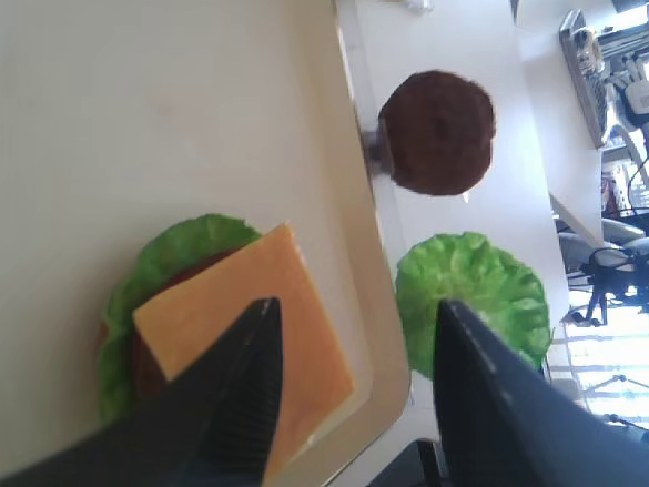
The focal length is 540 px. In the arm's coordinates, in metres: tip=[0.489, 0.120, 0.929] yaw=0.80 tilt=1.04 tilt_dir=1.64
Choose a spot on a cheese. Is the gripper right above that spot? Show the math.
Cheese: pixel (179, 323)
Where the gripper would land: (58, 353)
Gap right in the picture ~ 0.023 m
Gap up in the picture ~ 0.010 m
Picture right, in the arm's axes = (cos(yaw), sin(yaw)) = (cos(0.80), sin(0.80)) = (0.697, 0.717)
Picture up, in the arm's axes = (-sin(yaw), cos(yaw)) = (-0.717, 0.697)
Move = gap right * picture right + gap up * picture up = 0.023 * (0.697, 0.717) + 0.010 * (-0.717, 0.697) = (0.009, 0.023) m
Goal = tip + move = (0.489, 0.120) + (0.009, 0.023) = (0.498, 0.143) m
Distance to move = sqrt(0.009**2 + 0.023**2) = 0.025 m
Lined up (within 0.02 m)? 0.025 >= 0.02, so no
